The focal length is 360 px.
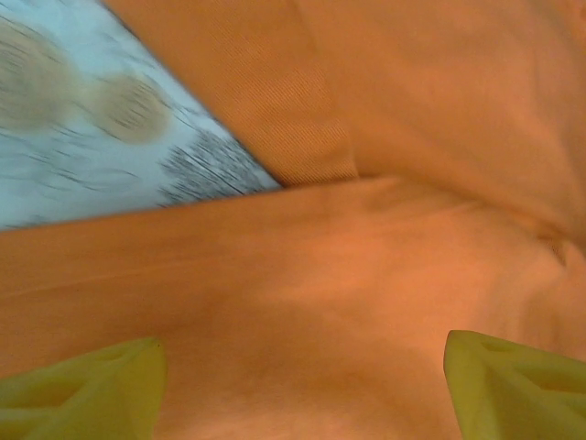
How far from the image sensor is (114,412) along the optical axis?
71 mm

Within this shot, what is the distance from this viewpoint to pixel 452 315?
22.8cm

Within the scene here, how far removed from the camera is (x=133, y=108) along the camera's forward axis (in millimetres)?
147

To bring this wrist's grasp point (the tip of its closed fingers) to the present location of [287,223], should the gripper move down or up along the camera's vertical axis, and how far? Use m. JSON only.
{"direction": "up", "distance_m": 0.033}

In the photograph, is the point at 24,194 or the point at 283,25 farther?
the point at 283,25

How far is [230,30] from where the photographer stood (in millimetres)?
159

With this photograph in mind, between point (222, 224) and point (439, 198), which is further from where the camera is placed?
point (439, 198)

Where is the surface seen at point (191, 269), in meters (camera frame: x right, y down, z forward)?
(-0.046, 0.021, 0.156)

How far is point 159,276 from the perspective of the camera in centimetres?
14.9

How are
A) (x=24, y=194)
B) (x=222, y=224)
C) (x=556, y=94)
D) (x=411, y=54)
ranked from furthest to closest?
1. (x=556, y=94)
2. (x=411, y=54)
3. (x=222, y=224)
4. (x=24, y=194)

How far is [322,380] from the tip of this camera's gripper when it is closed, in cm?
10.6

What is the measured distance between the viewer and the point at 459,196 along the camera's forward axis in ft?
0.755

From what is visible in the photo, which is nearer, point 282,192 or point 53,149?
point 53,149

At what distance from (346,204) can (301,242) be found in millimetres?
32

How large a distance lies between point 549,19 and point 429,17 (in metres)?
0.133

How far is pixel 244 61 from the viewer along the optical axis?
163 mm

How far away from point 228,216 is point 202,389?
3.08 inches

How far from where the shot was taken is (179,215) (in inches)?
6.10

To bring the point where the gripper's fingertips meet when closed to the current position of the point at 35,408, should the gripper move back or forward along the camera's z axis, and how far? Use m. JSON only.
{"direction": "back", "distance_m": 0.033}

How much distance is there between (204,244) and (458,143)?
178mm

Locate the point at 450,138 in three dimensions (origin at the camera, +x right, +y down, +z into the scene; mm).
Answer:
(100, -53, 232)

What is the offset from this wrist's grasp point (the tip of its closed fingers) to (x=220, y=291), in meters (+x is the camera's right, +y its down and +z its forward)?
(-0.036, -0.002, 0.068)

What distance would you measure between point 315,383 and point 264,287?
0.060 meters

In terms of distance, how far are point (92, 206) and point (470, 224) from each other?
0.209m

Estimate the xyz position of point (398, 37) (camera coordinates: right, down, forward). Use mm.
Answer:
(60, -108, 208)

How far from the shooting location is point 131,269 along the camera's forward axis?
0.471 feet

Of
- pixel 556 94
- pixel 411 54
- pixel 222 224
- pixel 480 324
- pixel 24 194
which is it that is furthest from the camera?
pixel 556 94
